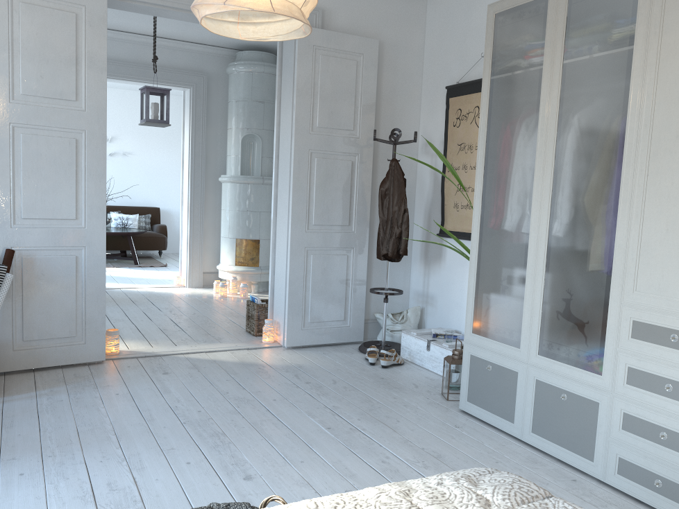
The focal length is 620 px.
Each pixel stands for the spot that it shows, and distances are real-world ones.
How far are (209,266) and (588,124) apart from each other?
178 inches

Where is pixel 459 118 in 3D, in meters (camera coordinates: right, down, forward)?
(0.88, -1.00, 4.52)

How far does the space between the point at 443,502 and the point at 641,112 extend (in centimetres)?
192

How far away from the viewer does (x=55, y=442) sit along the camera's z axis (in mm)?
2728

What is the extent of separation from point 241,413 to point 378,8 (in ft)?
10.6

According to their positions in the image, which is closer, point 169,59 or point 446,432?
point 446,432

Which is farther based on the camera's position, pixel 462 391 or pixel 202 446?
pixel 462 391

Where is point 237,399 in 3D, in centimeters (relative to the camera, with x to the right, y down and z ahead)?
(-57, 81, 343)

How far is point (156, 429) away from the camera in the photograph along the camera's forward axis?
2.94m

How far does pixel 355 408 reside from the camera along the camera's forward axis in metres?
3.37

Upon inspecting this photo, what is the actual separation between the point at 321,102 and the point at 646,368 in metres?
2.94

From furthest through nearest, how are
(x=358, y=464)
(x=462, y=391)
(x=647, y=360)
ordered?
(x=462, y=391)
(x=358, y=464)
(x=647, y=360)

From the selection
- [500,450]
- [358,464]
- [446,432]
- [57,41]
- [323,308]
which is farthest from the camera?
[323,308]

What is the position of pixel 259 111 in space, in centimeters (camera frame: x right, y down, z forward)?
(-90, -161, 694)

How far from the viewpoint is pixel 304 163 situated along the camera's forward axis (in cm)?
450

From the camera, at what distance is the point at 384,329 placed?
4668mm

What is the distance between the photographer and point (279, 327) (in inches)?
186

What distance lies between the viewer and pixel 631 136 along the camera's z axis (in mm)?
2467

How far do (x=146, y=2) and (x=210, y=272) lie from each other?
3961 millimetres

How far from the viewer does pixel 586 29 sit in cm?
509

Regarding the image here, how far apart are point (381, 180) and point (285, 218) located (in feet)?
2.82

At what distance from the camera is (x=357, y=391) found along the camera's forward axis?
12.0 feet

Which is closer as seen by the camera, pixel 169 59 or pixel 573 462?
pixel 573 462
